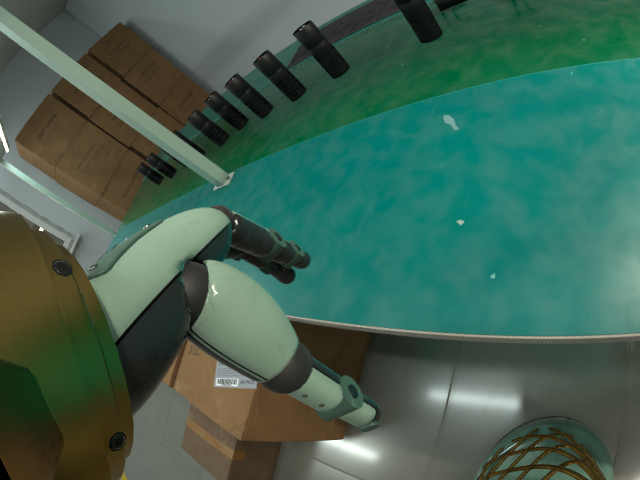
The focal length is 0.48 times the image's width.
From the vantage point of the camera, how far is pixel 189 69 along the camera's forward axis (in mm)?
2833

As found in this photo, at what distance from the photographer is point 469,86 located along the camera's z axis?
16.36 inches

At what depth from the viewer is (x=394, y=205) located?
40.5cm

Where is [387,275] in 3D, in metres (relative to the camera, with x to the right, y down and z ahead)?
(0.081, 0.043, 0.361)

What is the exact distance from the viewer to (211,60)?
267.9 centimetres

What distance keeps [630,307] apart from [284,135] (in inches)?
29.96

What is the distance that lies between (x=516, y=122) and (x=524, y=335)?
275mm

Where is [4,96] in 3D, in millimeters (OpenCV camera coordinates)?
(-3192, -1452, 1639)

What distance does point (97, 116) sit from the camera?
209.3 cm

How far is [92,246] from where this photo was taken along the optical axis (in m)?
2.49

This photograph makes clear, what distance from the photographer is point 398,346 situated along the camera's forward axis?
1073mm

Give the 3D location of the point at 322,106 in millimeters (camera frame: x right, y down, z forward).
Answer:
(6, -325, 695)

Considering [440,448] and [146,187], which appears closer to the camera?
[440,448]

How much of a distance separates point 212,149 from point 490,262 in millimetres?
1123

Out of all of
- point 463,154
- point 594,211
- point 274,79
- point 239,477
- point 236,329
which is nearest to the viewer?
point 236,329

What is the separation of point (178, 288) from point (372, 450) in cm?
115.4

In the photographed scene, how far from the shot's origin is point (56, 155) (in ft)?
5.98

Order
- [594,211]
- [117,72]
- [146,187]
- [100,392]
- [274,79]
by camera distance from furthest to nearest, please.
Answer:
[117,72], [146,187], [274,79], [594,211], [100,392]

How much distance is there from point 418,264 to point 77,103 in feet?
9.95

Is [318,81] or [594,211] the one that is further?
[318,81]

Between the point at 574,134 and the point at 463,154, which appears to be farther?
the point at 463,154

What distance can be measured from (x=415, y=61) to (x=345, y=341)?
2.927 ft

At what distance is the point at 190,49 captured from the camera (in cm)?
256.4
